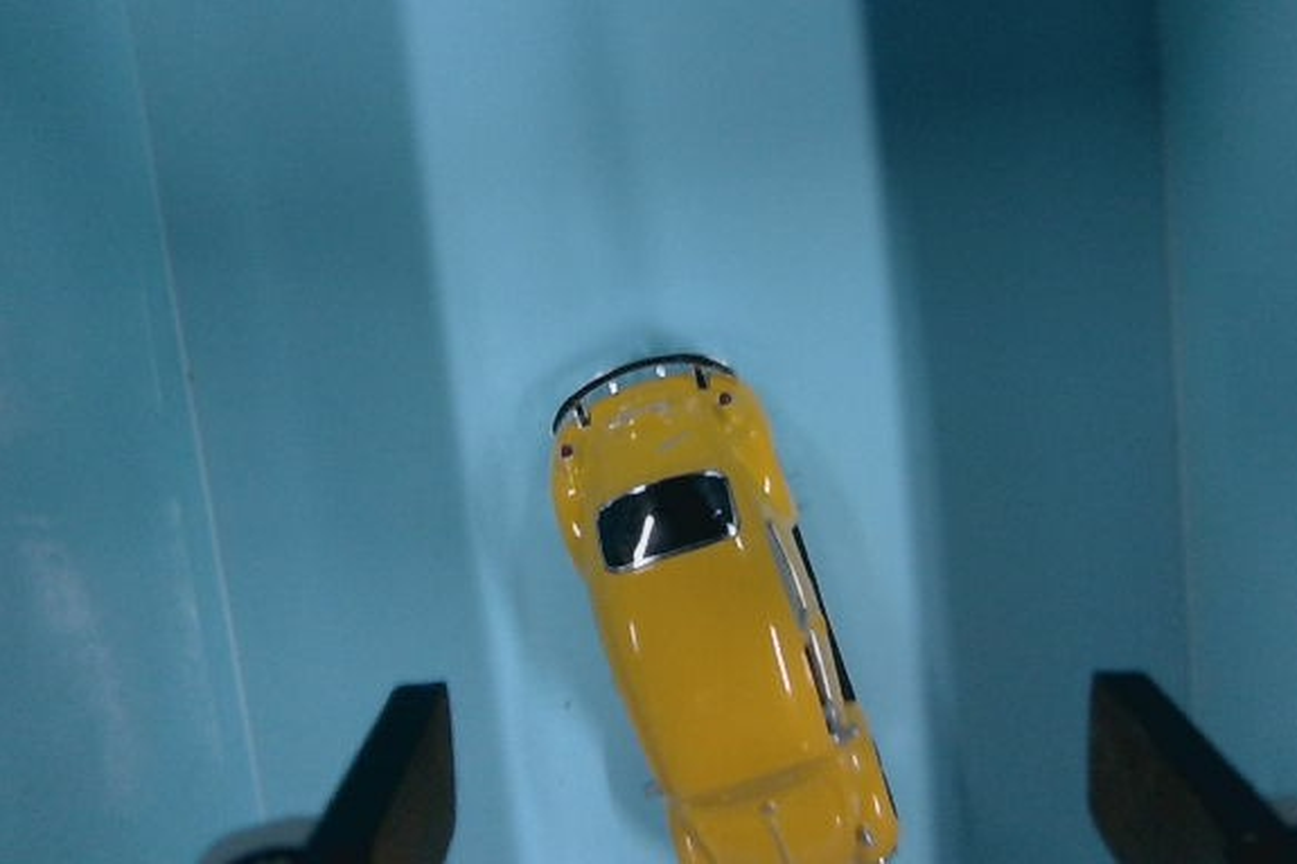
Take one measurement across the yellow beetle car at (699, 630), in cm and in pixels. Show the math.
Real size ≈ 4.2 cm
Edge pixels: (612, 660), (817, 592)
Apparent size = sqrt((817 - 612)^2 + (660 - 592)^2) = 216 px
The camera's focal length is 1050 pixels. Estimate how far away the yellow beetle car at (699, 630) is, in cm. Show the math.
Depth = focal length * real size / apparent size = 1050 * 4.2 / 216 = 20.4 cm
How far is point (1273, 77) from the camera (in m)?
0.196
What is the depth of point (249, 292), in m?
0.228
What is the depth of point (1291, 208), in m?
0.196
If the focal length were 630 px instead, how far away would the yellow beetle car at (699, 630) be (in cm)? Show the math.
Depth = focal length * real size / apparent size = 630 * 4.2 / 216 = 12.2 cm
